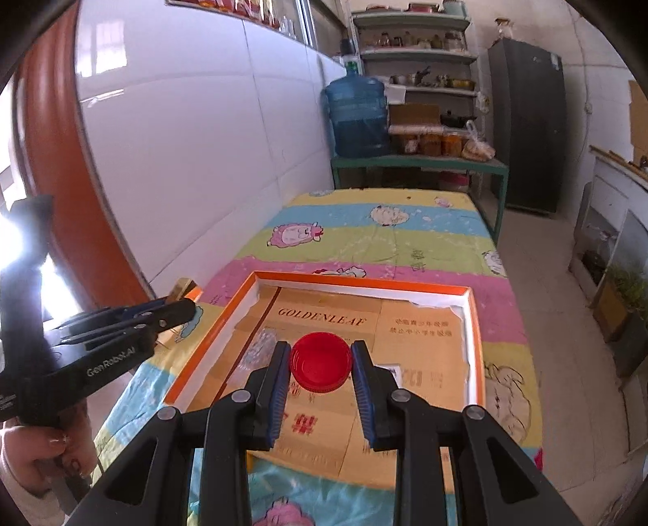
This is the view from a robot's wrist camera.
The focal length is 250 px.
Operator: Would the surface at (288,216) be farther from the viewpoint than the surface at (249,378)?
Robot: Yes.
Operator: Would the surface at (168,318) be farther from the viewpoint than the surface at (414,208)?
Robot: No.
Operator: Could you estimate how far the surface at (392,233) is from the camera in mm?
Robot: 462
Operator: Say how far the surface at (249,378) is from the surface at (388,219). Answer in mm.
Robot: 476
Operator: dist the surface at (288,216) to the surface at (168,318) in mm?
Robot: 487
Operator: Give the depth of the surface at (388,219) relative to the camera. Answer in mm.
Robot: 513
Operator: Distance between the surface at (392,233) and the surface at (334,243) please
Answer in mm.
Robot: 113
